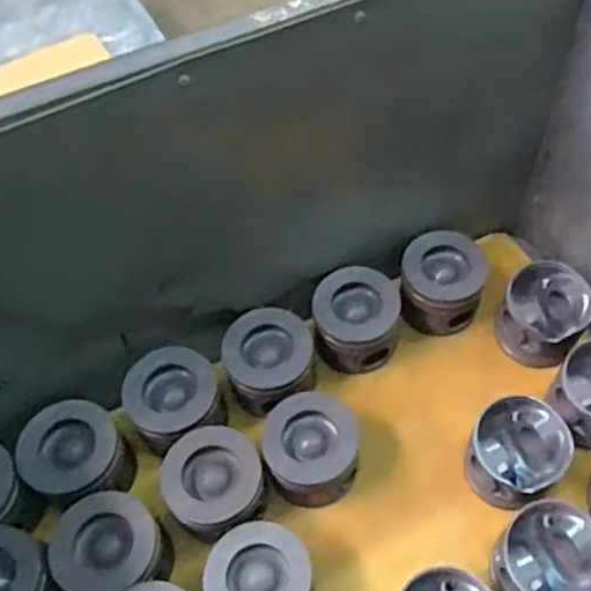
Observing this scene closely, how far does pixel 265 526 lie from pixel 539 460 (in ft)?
0.852

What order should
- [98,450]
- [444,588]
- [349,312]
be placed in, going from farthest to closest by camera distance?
1. [349,312]
2. [98,450]
3. [444,588]

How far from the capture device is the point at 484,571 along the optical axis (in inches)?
25.34

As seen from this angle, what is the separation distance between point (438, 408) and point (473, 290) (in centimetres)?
12.8

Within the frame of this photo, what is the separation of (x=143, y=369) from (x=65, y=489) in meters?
0.130

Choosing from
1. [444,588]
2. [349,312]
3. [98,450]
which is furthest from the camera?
[349,312]

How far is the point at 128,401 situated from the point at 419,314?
1.029 feet

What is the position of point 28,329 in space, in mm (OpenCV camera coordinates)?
(-231, 30, 641)

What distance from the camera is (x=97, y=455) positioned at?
0.654 metres

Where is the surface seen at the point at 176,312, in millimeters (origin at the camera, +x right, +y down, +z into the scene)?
(-121, 19, 745)

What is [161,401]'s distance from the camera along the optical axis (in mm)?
696

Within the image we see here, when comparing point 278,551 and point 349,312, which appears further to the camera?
point 349,312

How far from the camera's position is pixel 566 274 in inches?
28.28

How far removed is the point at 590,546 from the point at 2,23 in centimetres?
125.5

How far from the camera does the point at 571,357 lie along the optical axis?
0.712 metres

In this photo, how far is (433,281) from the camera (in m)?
0.747

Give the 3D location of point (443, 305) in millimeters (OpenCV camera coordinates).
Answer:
(157, 12, 739)

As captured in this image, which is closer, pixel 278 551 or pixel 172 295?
pixel 278 551

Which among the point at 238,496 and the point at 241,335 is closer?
the point at 238,496

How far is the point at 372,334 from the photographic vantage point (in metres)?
0.709

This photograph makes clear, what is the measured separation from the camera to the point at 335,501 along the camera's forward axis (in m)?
0.693

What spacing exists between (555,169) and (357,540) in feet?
1.435

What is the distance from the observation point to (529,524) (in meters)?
0.620
